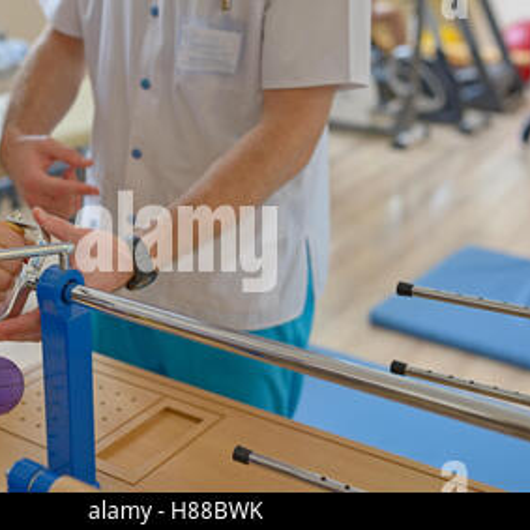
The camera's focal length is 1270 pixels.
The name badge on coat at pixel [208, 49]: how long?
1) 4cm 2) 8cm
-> 2
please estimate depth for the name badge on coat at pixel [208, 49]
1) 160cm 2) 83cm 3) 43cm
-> 1
